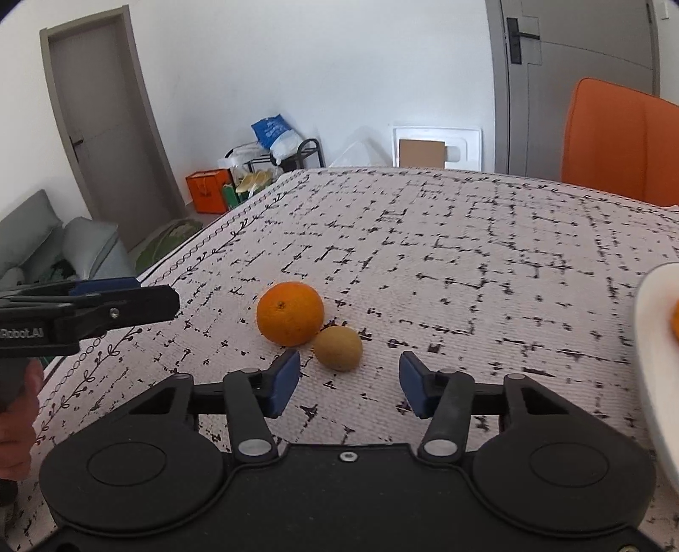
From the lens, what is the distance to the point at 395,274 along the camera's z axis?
235mm

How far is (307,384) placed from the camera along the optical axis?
17.7cm

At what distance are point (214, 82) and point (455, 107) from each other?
1612mm

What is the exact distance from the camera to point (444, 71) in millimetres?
1233

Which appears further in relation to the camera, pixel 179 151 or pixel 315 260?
pixel 179 151

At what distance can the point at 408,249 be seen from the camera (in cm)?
26.0

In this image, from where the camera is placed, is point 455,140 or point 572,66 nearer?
point 572,66

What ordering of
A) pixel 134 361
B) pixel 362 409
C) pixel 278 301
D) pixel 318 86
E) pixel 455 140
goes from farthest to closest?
pixel 318 86 → pixel 455 140 → pixel 134 361 → pixel 278 301 → pixel 362 409

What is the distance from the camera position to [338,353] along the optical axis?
0.565 feet

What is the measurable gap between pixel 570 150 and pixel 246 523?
2.056 ft

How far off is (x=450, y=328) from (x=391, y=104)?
1592mm

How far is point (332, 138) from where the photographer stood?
68.19 inches

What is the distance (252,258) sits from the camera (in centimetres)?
29.5

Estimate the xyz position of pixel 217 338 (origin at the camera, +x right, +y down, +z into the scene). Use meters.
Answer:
(-0.095, 0.042, 0.215)

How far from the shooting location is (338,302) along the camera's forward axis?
222 mm

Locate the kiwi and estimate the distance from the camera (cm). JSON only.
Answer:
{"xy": [338, 348], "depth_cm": 17.2}

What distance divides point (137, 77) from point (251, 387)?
2.81 metres

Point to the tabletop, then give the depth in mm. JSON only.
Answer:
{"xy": [488, 263], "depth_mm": 229}

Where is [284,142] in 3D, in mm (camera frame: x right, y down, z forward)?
(-368, -793, 1679)
